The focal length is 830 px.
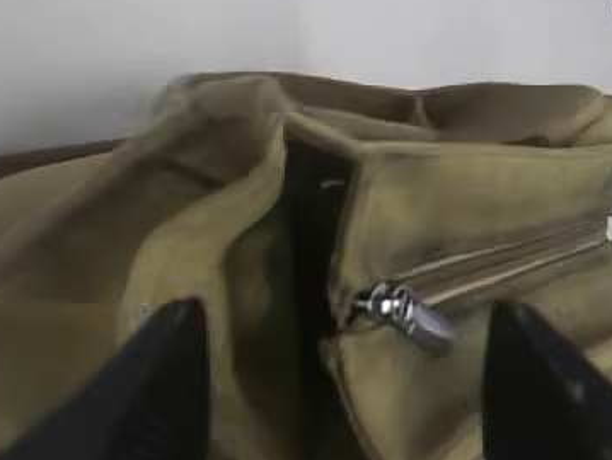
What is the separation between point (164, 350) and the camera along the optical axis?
0.101m

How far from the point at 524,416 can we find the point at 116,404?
0.047 m

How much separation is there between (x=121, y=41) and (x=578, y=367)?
25.9 cm

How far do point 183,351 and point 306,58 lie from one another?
0.296 metres

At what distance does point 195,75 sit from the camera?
0.339m

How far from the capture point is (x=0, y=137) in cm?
28.6

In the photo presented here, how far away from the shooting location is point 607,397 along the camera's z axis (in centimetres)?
9.2

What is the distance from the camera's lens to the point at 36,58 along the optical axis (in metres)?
0.296

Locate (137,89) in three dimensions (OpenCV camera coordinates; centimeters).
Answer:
(-6.5, -5.4, 32.1)

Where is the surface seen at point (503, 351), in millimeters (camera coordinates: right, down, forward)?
(26, 16, 110)

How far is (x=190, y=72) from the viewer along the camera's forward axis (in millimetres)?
338

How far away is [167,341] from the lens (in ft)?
0.341

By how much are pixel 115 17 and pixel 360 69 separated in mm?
137

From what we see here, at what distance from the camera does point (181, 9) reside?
339 mm
